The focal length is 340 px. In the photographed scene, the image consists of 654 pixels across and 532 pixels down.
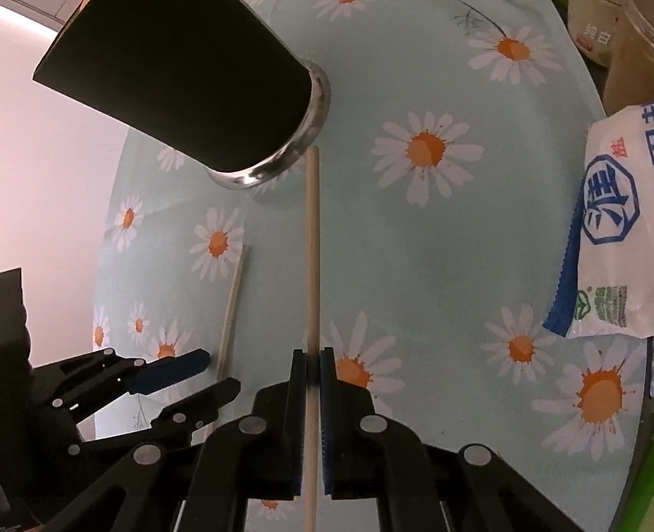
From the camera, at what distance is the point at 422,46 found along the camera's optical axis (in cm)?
18.7

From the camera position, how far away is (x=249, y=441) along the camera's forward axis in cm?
7.0

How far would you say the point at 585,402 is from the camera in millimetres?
115

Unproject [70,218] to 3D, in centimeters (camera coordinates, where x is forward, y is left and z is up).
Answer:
(111.1, 108.2, 21.4)

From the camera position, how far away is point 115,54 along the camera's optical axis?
0.345 ft

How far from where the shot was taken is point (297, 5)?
9.98 inches

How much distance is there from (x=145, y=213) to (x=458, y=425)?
0.31m

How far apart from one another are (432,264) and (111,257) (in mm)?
320

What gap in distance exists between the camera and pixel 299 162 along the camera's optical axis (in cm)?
21.4

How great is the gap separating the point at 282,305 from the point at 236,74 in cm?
13.7

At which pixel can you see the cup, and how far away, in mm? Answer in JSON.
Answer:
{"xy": [188, 78], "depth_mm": 139}

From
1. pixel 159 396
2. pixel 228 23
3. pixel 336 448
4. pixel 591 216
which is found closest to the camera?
pixel 336 448

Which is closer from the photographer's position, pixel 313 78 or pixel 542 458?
pixel 542 458

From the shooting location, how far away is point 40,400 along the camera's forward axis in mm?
128

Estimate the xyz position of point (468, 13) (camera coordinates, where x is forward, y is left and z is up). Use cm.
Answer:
(17.4, -10.3, 18.0)

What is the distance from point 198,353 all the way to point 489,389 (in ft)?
0.59

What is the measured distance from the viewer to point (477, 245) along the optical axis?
0.15 m

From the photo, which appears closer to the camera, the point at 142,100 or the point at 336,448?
the point at 336,448
